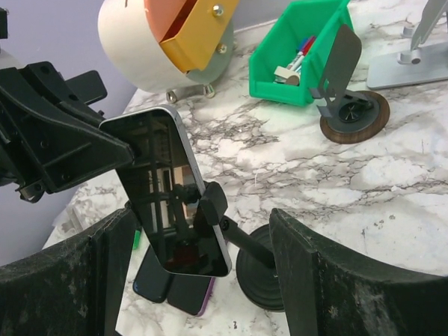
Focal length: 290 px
- Which side should I shove the grey folding stand near <421, 64> from, left or right, so it slides out of the frame across the closer side edge? Format: JSON
- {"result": "left"}
- Which direction of camera yaw, right or left, would take the grey folding stand near <421, 64> farther from the middle of the image? Format: JSON
- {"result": "left"}
